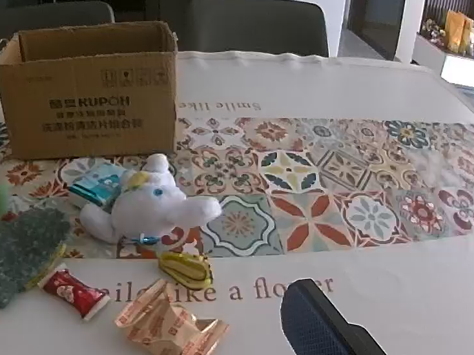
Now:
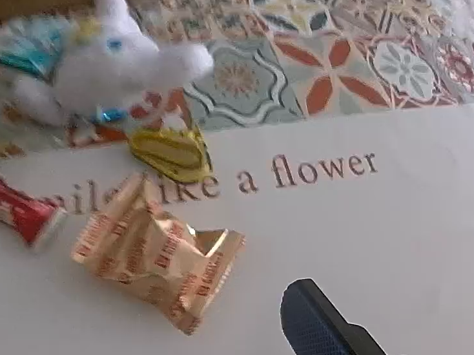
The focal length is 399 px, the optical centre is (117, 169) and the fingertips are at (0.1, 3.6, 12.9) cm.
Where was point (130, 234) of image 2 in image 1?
[153, 313]
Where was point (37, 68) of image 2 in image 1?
[100, 199]
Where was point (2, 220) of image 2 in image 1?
[64, 298]
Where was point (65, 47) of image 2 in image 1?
[122, 188]
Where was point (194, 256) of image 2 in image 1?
[193, 331]
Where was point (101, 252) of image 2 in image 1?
[133, 322]
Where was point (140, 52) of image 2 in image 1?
[174, 199]
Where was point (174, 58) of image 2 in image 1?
[196, 206]
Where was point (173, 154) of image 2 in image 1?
[187, 270]
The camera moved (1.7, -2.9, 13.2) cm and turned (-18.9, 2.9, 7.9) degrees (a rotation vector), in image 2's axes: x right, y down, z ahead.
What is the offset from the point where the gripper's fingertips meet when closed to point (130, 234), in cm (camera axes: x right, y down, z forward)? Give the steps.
In image 1: (153, 313)
Lens distortion: too large to triangulate
Depth ~ 22.5 cm
Right of the camera = (x - centre x) * depth / focal length = (130 - 117) * 22.5 / 399 = 0.7 cm
Down from the camera = (y - centre y) * depth / focal length = (234 - 169) * 22.5 / 399 = 3.7 cm
From the fingertips = (right, down, depth) - fingertips = (0.7, 3.7, 22.5) - (0.1, 3.6, 12.9) = (0.6, 0.1, 9.6) cm
Between the fingers? no
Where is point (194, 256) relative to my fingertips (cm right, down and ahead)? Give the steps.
In image 1: (193, 331)
Lens distortion: too large to triangulate
Depth ~ 21.3 cm
Right of the camera ~ 4.2 cm
Down from the camera ~ 4.8 cm
From the fingertips = (right, down, depth) - fingertips = (4.2, 4.8, 21.3) - (0.1, 3.6, 12.9) = (4.1, 1.2, 8.4) cm
Between the fingers? no
